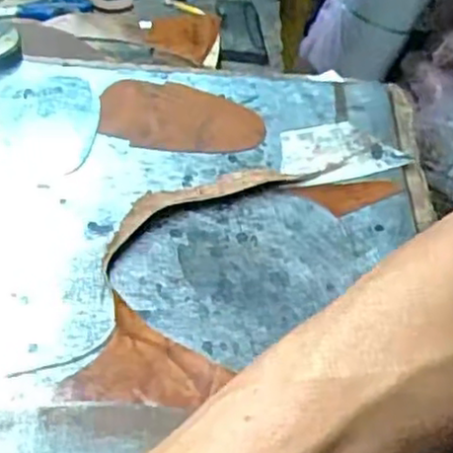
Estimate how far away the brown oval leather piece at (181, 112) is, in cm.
67.3
